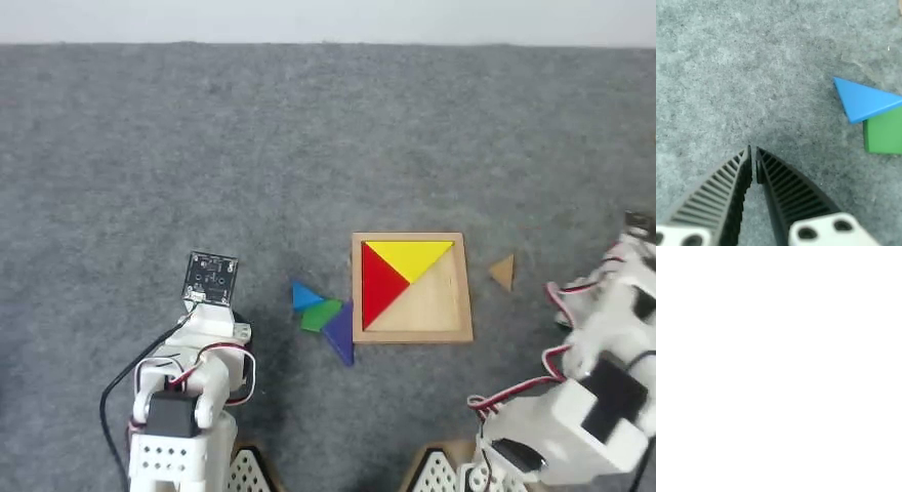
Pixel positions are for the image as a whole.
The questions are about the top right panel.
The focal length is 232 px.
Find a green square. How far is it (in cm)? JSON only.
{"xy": [893, 128], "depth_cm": 13.8}
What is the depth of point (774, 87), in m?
0.15
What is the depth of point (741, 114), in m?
0.15
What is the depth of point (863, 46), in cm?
15.7
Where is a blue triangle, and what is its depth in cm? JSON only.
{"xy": [867, 100], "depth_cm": 13.6}
